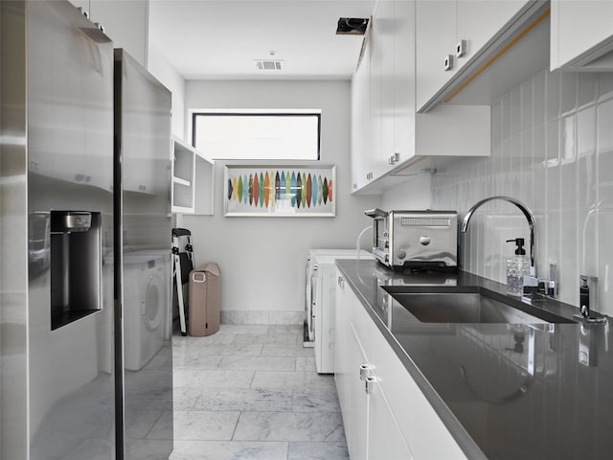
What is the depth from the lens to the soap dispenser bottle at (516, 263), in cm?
143.5
